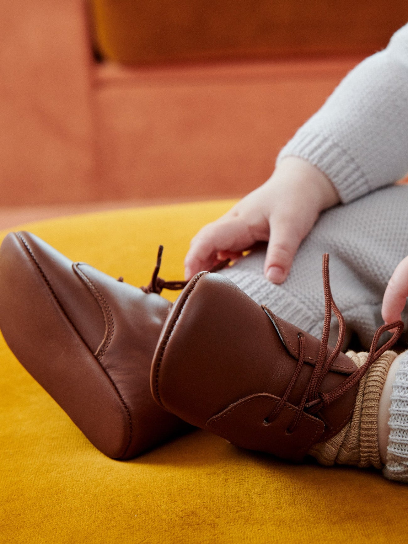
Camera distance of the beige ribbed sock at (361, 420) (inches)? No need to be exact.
13in
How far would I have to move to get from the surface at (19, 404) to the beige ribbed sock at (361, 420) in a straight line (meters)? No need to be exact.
0.15m
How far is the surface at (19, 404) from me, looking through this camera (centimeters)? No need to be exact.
39cm
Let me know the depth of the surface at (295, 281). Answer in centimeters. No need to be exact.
38cm
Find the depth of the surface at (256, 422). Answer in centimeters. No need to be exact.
32cm
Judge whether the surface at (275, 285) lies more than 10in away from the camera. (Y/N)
Y
